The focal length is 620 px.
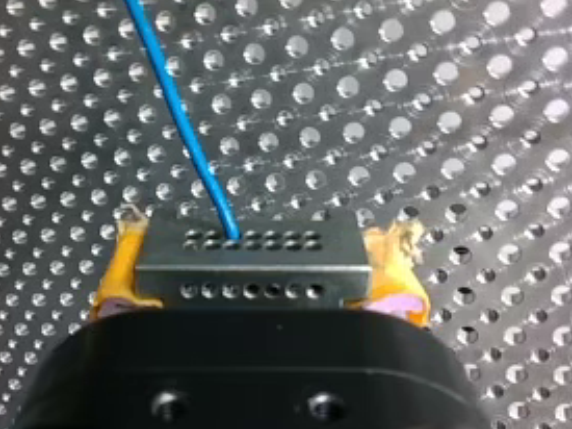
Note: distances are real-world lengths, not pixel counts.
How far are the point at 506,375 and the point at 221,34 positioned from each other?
0.20m

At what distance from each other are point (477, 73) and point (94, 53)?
0.585 ft

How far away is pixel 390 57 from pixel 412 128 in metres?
0.03

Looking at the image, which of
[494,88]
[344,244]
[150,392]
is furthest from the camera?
[494,88]

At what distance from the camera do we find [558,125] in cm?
25.3

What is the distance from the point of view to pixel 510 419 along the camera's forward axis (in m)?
0.30

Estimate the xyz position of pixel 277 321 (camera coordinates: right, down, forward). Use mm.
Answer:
(-1, 15, 88)

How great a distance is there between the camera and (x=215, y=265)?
106 millimetres

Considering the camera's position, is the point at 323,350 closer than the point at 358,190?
Yes

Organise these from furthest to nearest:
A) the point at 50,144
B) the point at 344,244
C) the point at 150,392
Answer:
the point at 50,144 > the point at 344,244 > the point at 150,392

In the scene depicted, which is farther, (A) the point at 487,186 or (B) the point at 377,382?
(A) the point at 487,186

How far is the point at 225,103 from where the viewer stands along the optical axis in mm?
295

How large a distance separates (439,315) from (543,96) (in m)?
0.11

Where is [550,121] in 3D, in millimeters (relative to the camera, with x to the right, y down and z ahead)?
(104, -36, 253)

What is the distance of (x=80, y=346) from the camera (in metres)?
0.08

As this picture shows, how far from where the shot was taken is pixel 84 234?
34.4cm

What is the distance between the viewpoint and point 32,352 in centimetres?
38.5

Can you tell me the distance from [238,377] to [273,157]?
0.22 metres

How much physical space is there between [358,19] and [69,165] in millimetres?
169

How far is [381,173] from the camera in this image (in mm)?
281

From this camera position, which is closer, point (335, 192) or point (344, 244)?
point (344, 244)

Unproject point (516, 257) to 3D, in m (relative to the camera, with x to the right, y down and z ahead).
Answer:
(0.098, 0.018, 0.272)

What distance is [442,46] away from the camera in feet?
0.84
